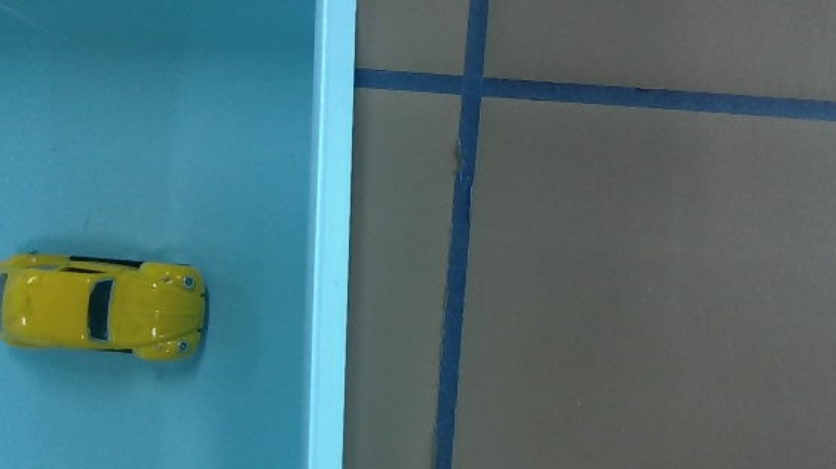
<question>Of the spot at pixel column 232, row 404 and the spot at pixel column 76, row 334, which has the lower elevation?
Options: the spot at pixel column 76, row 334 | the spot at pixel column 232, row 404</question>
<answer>the spot at pixel column 232, row 404</answer>
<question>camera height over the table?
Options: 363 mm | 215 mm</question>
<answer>363 mm</answer>
